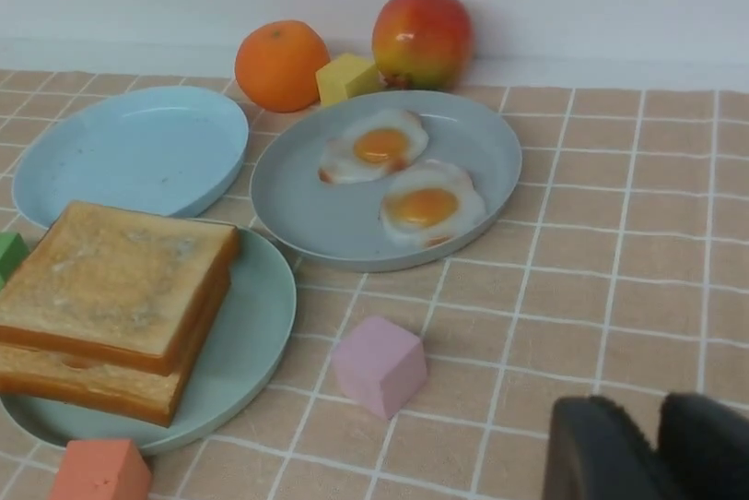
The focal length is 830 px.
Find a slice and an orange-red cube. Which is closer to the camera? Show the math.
Slice: pixel (101, 296), depth ≈ 48.1 cm
Orange-red cube: pixel (101, 479), depth ≈ 41.3 cm
Comparison: 41.3 < 48.1
Closer to the camera: orange-red cube
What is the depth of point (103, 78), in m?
0.784
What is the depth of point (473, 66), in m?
0.679
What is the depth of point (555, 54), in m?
0.664
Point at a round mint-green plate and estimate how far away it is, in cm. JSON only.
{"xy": [240, 354], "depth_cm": 49.7}
